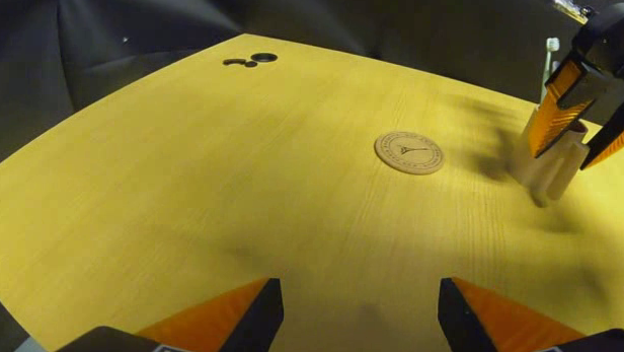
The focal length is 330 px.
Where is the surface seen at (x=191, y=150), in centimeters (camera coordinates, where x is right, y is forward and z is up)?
(-13.8, 35.2, 2.9)

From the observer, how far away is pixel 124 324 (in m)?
0.184

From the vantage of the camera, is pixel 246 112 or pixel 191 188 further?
pixel 246 112

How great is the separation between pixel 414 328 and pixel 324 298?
7.1 cm

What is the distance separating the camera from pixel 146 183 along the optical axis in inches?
11.91

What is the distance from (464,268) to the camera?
0.251 metres

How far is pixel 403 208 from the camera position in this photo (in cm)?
30.8

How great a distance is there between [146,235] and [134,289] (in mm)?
59

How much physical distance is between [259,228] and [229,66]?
398 millimetres

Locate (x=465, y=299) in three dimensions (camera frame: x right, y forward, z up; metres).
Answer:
(0.064, 0.121, -0.064)

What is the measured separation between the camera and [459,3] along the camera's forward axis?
469mm

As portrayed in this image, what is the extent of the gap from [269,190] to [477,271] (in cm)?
21.1

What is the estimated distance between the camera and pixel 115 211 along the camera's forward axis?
0.268 meters

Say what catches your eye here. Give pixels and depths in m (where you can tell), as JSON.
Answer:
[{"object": "toothbrush", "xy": [548, 70]}, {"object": "cup", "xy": [562, 165], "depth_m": 0.272}, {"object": "round coaster", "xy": [409, 153], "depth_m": 0.384}, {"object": "yellow wooden table", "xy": [224, 195], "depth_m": 0.304}]

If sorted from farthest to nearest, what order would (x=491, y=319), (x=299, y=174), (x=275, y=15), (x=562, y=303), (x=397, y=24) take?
(x=275, y=15) → (x=397, y=24) → (x=299, y=174) → (x=562, y=303) → (x=491, y=319)

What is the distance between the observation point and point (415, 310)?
0.218 m

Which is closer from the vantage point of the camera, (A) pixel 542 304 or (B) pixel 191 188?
(A) pixel 542 304

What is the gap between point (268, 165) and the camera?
345mm
